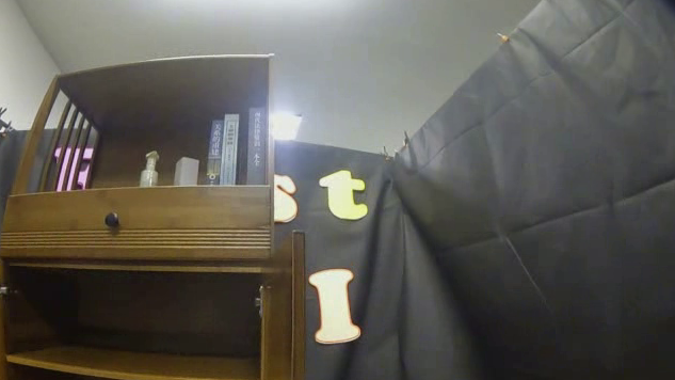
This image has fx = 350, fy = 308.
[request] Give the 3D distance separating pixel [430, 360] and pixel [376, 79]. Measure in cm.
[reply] Around 153.9 cm.
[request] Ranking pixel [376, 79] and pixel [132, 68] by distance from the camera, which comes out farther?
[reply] Pixel [376, 79].
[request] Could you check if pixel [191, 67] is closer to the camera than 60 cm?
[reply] No.
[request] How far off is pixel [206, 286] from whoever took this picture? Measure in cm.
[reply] Around 80.4 cm.
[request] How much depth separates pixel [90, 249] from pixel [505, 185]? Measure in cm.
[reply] Around 35.0 cm.
